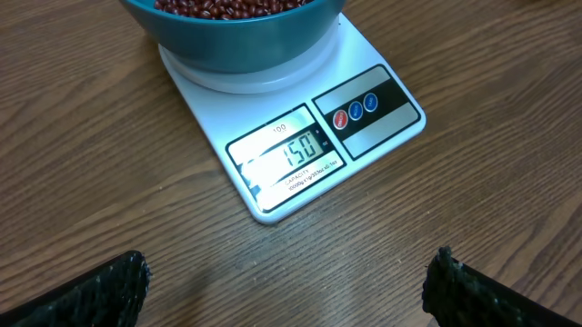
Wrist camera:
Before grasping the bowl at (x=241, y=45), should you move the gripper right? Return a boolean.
false
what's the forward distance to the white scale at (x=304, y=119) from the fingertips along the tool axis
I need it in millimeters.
137
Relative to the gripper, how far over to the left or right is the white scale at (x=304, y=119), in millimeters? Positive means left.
-9
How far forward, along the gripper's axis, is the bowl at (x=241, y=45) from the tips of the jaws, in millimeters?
100
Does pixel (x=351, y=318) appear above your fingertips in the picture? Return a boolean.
false
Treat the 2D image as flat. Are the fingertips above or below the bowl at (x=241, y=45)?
below
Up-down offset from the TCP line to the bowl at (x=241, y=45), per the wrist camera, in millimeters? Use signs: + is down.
-60
